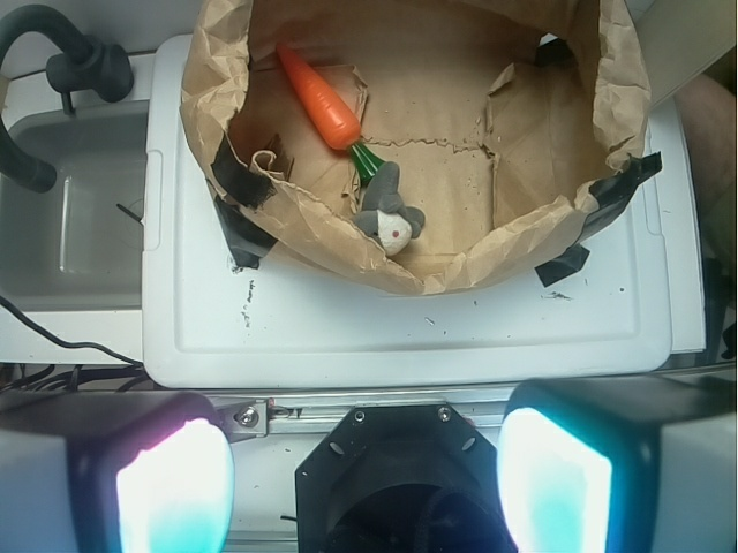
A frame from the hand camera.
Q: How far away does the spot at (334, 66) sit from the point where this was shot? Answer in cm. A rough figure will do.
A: Maybe 31 cm.
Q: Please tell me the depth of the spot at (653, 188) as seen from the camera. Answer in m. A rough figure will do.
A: Roughly 0.30 m from the viewpoint.
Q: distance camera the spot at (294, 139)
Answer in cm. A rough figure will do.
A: I'd say 30 cm.
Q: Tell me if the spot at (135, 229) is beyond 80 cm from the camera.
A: no
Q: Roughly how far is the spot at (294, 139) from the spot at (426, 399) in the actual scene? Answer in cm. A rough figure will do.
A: Just about 22 cm.
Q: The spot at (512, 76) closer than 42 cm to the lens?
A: yes
